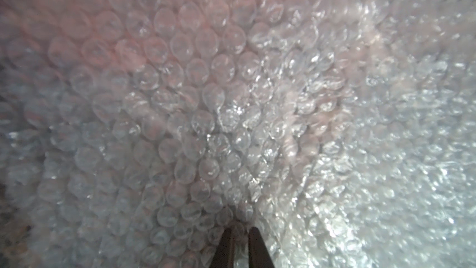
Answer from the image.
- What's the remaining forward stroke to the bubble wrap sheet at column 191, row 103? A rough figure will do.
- 2 cm.
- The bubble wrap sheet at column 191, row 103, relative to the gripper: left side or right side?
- Left.
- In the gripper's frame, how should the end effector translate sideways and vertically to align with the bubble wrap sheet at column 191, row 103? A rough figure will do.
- 2 cm left, then 6 cm up.
